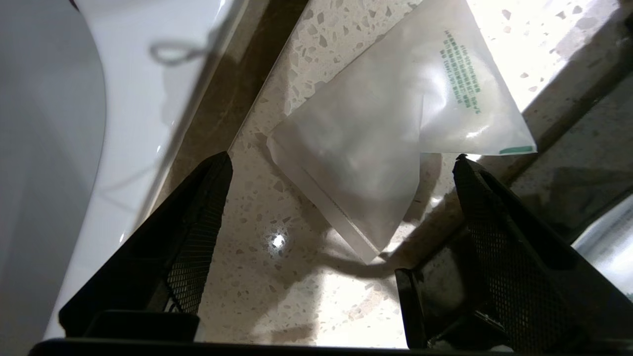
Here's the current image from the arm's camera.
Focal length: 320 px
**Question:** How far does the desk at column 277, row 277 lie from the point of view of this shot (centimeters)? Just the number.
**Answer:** 17.1

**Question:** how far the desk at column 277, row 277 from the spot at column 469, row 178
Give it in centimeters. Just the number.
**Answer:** 10.8

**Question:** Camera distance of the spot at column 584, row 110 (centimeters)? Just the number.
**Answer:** 13.0

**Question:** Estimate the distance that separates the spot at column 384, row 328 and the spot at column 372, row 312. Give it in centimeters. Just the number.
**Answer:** 1.4

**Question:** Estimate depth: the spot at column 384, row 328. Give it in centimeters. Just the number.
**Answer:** 18.4

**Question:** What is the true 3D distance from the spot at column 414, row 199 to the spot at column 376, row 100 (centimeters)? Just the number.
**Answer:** 5.2

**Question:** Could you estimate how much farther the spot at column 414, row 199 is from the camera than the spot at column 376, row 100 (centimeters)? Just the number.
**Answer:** 2.5

